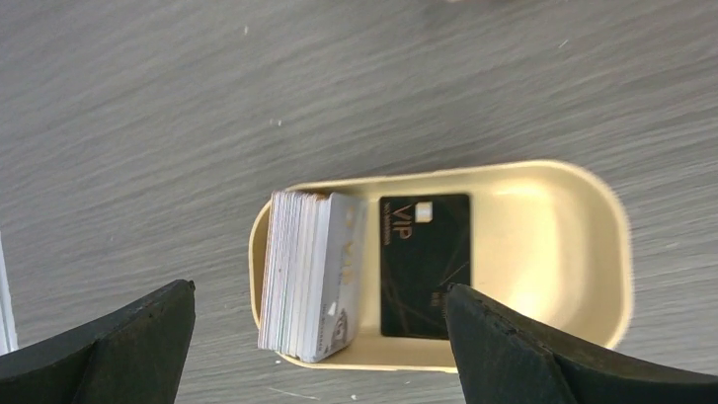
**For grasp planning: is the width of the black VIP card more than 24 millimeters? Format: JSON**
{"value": true}

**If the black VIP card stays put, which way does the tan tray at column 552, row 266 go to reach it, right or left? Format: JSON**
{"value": "left"}

